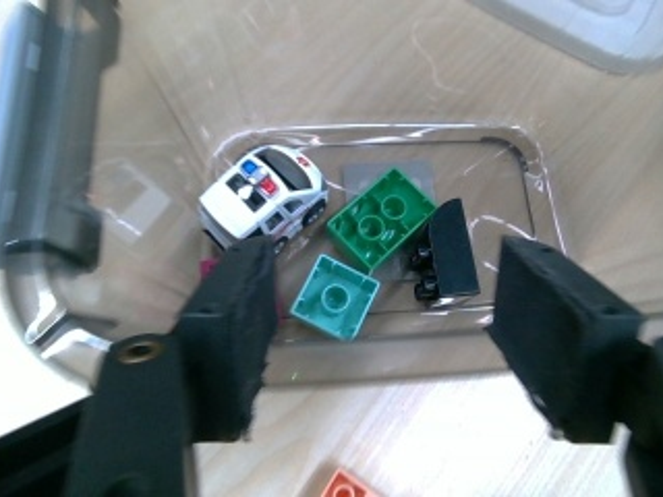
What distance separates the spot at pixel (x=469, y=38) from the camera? 29.3 centimeters
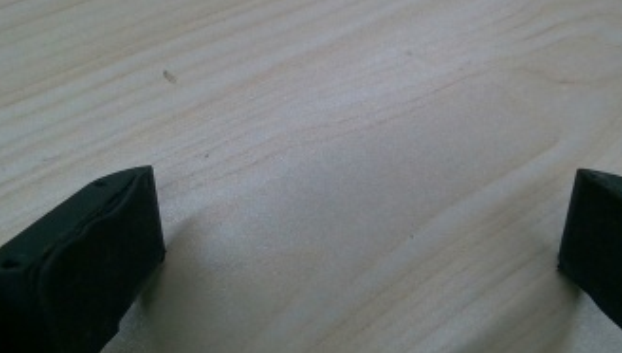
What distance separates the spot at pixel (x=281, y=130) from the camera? 11.1 centimeters
